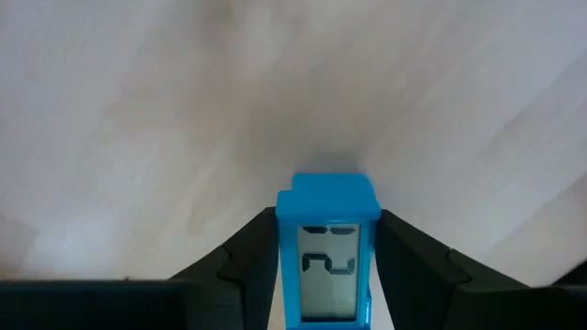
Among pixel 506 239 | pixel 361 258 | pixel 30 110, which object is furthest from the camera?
pixel 506 239

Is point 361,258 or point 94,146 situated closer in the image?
point 361,258

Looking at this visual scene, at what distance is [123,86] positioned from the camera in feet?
0.412

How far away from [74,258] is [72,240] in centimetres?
1.1

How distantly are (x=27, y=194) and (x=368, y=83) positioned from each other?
6.51 inches

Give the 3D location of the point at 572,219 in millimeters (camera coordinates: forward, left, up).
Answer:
(147, -138, -27)

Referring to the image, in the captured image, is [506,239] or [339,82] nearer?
[339,82]

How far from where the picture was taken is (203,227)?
150mm

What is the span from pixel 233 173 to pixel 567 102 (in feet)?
0.483

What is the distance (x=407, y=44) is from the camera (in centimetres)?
11.9

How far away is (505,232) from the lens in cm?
14.9

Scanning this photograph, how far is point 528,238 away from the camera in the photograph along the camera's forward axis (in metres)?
0.151

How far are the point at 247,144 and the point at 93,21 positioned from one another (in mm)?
75

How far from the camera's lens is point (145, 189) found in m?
0.143

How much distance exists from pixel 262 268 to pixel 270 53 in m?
0.083

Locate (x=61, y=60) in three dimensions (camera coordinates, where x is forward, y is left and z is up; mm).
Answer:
(122, 93, 42)

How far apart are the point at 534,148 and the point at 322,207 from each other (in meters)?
0.105

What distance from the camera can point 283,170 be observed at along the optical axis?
138 millimetres

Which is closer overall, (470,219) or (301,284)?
(301,284)

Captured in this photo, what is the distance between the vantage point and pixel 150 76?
124 millimetres

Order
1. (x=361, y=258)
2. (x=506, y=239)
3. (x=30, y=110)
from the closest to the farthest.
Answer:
(x=361, y=258) → (x=30, y=110) → (x=506, y=239)

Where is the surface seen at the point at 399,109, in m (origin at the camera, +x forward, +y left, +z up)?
(0.128, -0.045, 0.024)

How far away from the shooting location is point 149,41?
0.392ft
